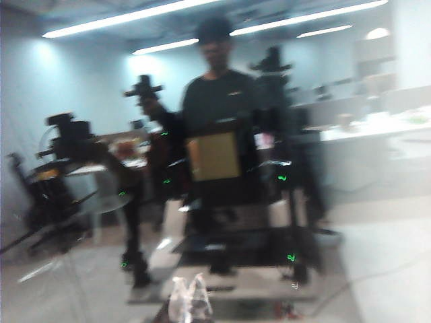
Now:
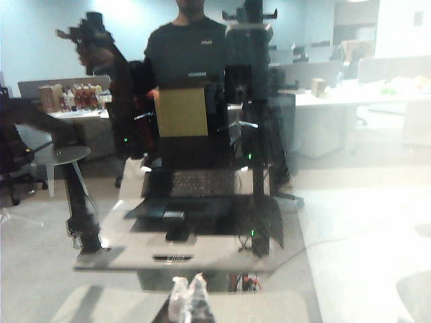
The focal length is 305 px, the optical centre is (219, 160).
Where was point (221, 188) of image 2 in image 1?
[258, 223]
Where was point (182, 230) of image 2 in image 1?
[225, 262]
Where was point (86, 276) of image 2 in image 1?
[139, 309]
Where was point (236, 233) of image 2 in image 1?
[275, 264]
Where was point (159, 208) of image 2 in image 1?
[201, 243]
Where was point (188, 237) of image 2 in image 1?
[230, 269]
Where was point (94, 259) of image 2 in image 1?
[146, 292]
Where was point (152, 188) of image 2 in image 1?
[193, 226]
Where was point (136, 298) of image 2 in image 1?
out of view
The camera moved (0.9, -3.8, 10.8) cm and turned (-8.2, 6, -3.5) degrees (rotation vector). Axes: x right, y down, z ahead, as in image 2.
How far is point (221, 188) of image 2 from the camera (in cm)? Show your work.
In image 1: (258, 223)
Lens distortion: small
Corrected for the turn = (258, 223) rotated by (8.2, -6, 3.5) degrees = (223, 179)
Parallax in y = 179 - 188 = -9 px, too small to triangulate
Depth ≈ 143.3 cm
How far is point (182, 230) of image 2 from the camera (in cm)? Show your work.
In image 1: (225, 262)
Lens distortion: small
Corrected for the turn = (225, 262) rotated by (8.2, -6, 3.5) degrees = (189, 215)
Parallax in y = 215 - 230 = -15 px
Pixels from centre = 215 - 160 = 55 px
Depth = (focal length * move down - pixels from centre * move ahead) / parallax = (305 * (-3.8) - 55 * 10.8) / (-15) = (-1159 - 594) / (-15) = -1753 / (-15) = 116.9 cm
